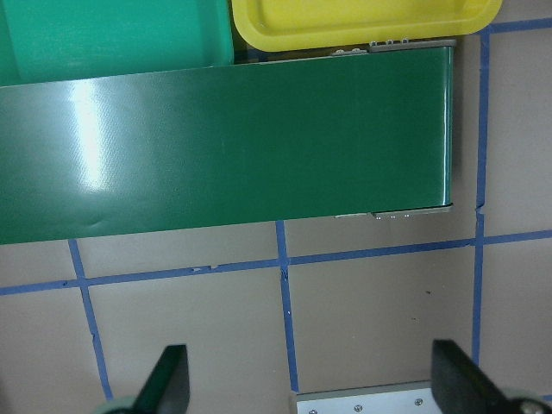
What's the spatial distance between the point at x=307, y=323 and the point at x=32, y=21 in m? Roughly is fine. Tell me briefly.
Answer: Roughly 0.46 m.
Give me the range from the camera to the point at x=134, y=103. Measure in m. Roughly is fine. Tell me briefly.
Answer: It's about 0.37 m away.
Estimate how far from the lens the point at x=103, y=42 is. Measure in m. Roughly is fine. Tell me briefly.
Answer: Maybe 0.42 m.
